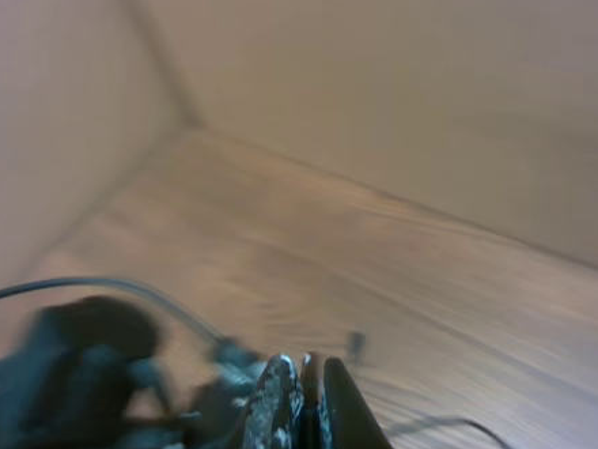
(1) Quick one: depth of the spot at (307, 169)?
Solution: 32.6 in
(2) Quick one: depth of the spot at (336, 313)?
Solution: 24.6 in
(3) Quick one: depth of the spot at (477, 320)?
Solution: 22.0 in
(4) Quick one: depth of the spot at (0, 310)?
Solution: 32.7 in
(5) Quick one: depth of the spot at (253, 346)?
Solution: 24.9 in
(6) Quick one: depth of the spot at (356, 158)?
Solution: 28.3 in
